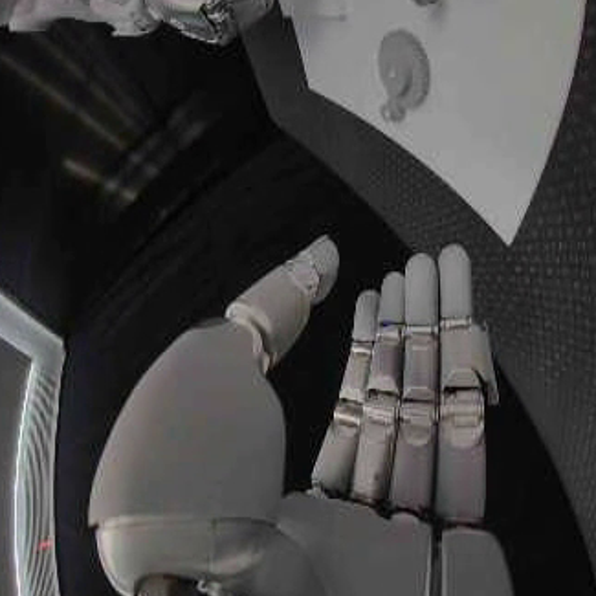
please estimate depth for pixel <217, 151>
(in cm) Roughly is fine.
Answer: 153 cm.
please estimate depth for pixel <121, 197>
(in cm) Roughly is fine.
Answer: 132 cm.
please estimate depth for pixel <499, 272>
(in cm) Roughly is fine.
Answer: 20 cm.
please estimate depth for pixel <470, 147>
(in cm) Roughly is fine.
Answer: 18 cm.
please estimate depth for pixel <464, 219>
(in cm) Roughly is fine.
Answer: 23 cm.
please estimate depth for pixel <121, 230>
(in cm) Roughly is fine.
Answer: 139 cm.
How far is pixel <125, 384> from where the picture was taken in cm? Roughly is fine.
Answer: 93 cm.
